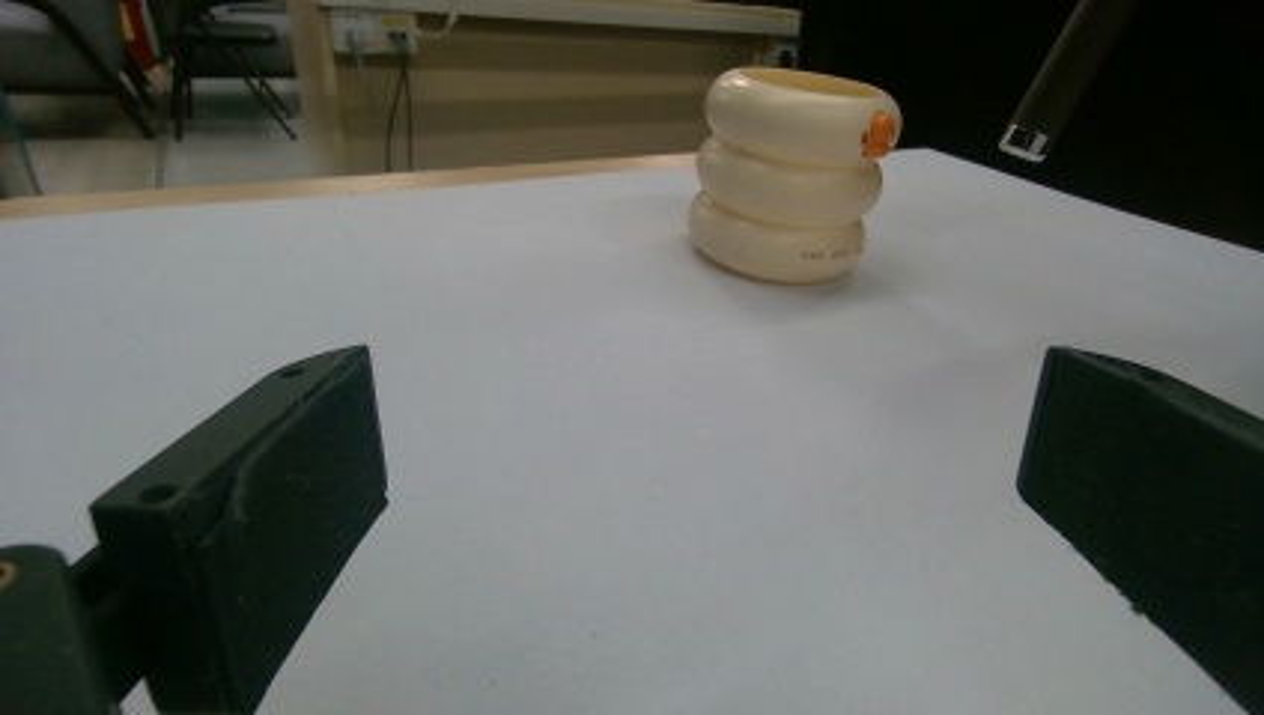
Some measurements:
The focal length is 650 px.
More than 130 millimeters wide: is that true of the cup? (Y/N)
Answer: N.
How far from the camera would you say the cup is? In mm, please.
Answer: Approx. 325 millimeters.
